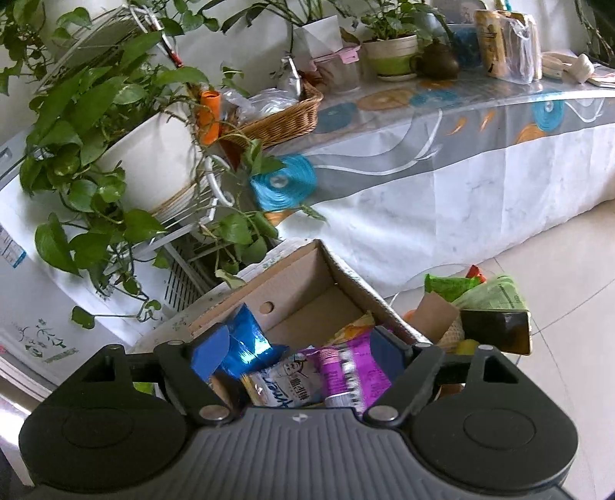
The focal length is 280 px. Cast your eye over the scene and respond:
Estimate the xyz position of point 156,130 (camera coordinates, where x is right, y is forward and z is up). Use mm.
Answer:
(-197, 329, 182)

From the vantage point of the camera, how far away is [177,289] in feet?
2.31

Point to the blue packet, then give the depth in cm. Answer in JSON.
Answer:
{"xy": [250, 346], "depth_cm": 29.5}

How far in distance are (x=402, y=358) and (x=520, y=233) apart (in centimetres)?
71.4

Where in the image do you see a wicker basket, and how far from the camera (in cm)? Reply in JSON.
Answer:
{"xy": [285, 115], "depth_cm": 42.3}

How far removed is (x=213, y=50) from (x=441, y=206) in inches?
24.89

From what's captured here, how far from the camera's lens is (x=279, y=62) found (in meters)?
0.57

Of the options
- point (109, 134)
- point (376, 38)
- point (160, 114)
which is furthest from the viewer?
point (376, 38)

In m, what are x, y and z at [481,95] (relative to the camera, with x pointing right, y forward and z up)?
(0.332, 0.375, 0.302)

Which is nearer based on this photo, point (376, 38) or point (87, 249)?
point (87, 249)

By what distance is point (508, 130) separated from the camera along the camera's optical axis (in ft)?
1.27

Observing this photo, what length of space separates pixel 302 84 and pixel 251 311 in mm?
445

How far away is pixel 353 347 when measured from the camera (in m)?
0.23

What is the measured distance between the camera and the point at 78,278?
39.6cm

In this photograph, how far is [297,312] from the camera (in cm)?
37.5

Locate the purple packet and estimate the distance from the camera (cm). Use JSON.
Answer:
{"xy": [353, 369], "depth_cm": 21.7}

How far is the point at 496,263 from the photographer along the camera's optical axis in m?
0.60

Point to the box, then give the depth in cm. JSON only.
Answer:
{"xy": [300, 292], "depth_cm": 36.4}

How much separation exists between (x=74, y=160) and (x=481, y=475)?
40.6 centimetres

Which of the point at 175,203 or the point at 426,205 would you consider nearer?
the point at 175,203

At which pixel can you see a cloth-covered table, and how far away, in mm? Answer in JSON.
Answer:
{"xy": [461, 162], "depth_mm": 436}

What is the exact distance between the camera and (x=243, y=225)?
39.5cm
